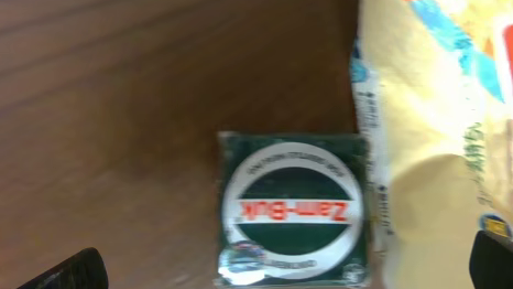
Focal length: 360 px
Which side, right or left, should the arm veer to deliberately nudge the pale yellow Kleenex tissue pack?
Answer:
right
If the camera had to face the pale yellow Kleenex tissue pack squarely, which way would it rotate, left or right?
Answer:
right
